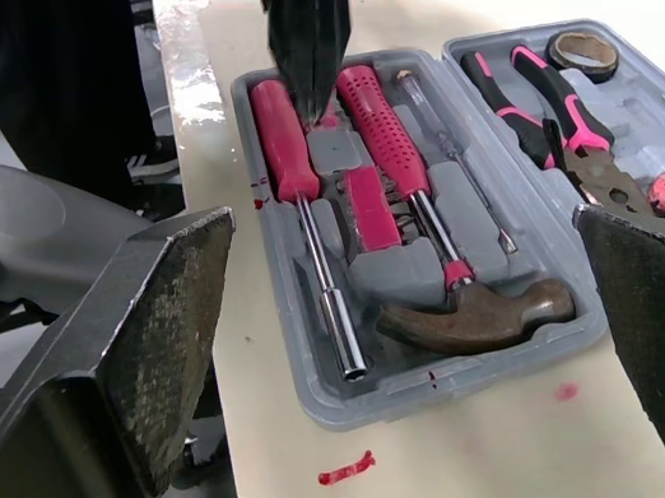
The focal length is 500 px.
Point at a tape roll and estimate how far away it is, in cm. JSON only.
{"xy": [580, 49], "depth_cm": 31.7}
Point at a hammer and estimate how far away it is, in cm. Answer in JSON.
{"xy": [486, 319], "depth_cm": 18.4}
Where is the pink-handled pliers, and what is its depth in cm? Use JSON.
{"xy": [587, 130], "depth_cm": 25.3}
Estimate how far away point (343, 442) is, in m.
0.172
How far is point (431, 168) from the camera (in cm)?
23.8
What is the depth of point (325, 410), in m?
0.167
